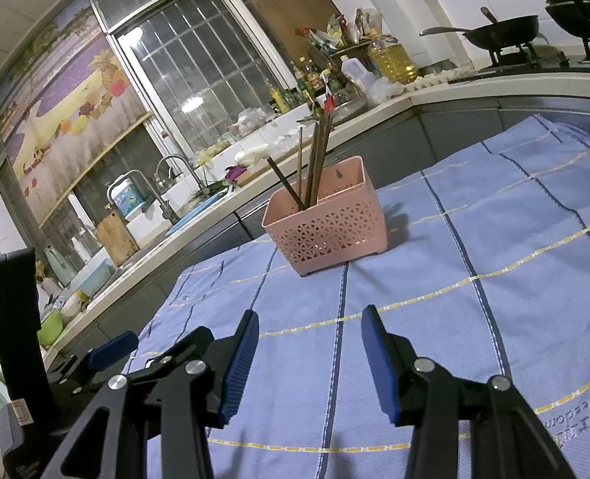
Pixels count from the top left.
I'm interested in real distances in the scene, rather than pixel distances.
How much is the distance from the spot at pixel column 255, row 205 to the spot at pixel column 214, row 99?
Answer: 0.97 m
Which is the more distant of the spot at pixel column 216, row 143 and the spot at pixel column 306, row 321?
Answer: The spot at pixel column 216, row 143
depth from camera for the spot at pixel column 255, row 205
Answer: 0.85 m
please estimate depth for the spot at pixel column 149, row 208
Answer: 1.27 m
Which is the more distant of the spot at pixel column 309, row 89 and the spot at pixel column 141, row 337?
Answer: The spot at pixel column 309, row 89
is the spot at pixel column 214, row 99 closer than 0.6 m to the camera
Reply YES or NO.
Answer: NO
